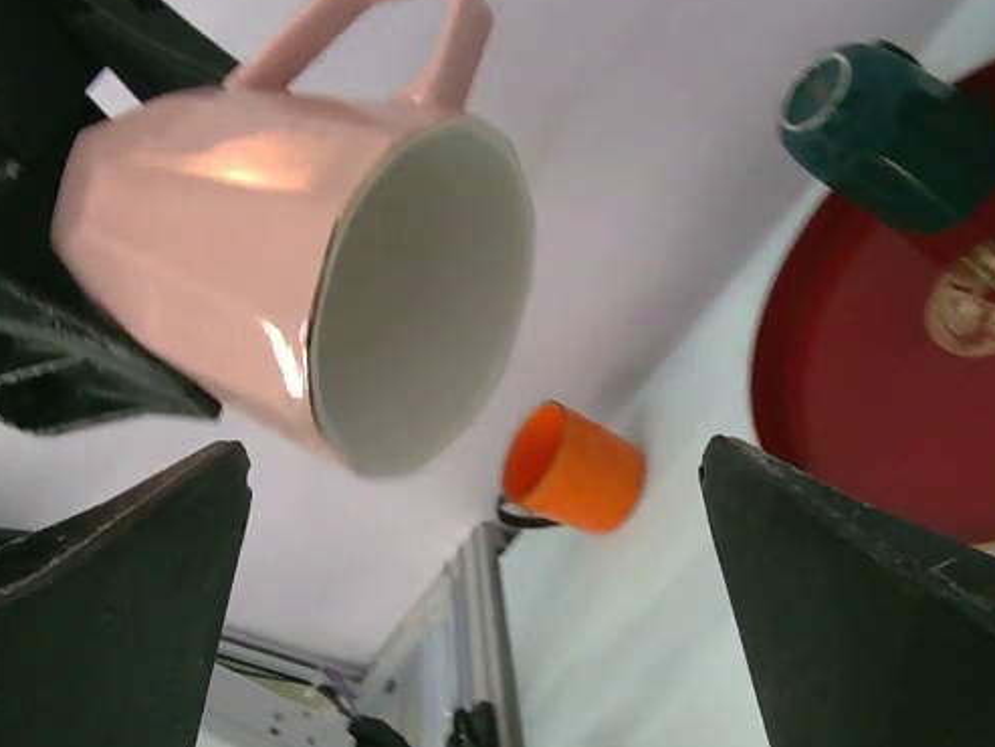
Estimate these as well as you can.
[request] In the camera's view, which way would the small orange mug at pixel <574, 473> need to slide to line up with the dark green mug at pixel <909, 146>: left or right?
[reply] Right
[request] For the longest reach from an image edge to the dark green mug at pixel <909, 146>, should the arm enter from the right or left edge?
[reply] Left
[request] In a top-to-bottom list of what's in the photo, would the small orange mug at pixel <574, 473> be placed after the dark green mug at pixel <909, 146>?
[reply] Yes
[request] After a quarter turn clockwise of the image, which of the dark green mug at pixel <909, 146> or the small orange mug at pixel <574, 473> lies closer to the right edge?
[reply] The dark green mug
